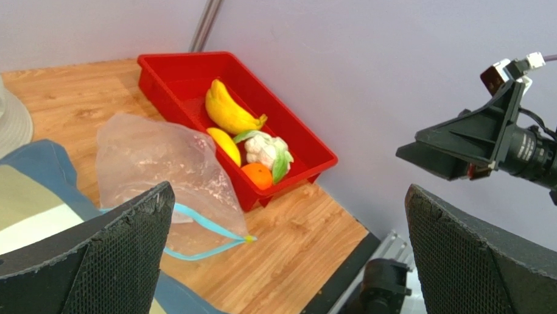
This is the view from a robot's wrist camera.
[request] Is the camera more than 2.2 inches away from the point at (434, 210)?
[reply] Yes
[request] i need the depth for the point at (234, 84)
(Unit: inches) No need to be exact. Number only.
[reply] 42
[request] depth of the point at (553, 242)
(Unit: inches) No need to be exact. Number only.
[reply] 31
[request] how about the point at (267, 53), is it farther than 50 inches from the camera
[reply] No
